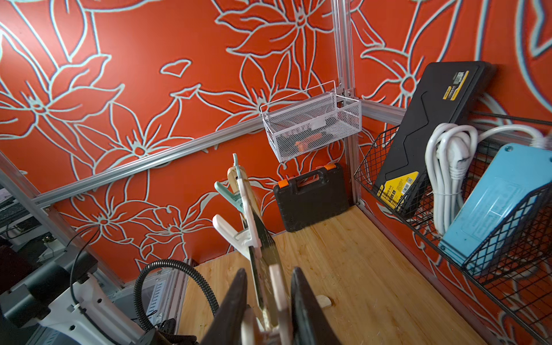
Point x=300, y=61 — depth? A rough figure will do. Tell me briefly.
The z-distance from the camera to point x=300, y=61 is 59 cm.
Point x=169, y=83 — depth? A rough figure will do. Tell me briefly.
The z-distance from the camera to point x=169, y=83 is 54 cm.
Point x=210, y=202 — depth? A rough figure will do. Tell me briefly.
The z-distance from the camera to point x=210, y=202 is 72 cm.
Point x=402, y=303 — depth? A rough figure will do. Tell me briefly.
The z-distance from the camera to point x=402, y=303 is 48 cm.
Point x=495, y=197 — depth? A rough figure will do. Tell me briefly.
The z-distance from the camera to point x=495, y=197 is 24 cm.
